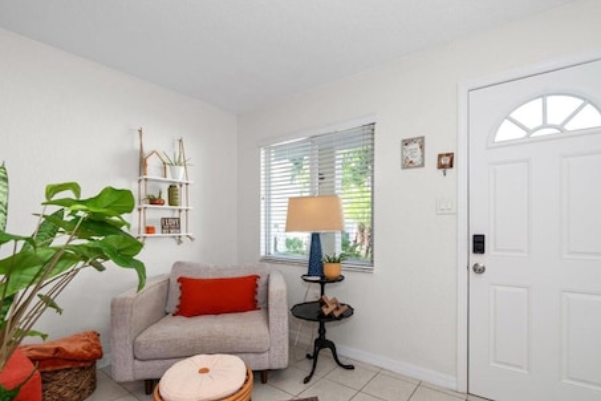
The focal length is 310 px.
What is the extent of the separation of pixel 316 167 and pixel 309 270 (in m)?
0.97

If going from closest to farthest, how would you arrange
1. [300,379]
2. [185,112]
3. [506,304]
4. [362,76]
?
[506,304] < [300,379] < [362,76] < [185,112]

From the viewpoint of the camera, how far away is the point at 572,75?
170cm

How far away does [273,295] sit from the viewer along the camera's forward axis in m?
2.08

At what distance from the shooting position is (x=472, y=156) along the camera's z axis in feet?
6.47

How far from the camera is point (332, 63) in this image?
8.04 ft

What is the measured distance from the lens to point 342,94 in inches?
105

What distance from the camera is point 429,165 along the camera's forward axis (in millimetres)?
2147

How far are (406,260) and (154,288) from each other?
6.00 ft

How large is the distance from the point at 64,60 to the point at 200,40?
1028mm

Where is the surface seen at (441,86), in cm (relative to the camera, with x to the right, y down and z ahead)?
(97, -76, 214)

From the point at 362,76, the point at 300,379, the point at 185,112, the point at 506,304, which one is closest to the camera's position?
the point at 506,304

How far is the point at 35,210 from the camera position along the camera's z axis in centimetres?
222

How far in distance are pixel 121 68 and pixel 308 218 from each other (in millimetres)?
1901

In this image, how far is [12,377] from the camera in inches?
46.4

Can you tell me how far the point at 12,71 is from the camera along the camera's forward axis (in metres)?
2.20

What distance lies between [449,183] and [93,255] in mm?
2005

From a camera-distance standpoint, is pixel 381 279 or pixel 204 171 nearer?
pixel 381 279

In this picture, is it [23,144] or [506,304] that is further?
[23,144]

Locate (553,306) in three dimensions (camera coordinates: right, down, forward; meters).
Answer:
(1.45, 0.61, 1.65)

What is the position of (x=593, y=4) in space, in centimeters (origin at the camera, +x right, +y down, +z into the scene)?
(157, -103, 167)

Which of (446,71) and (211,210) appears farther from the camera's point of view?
(211,210)

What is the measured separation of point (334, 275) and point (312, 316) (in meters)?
0.34
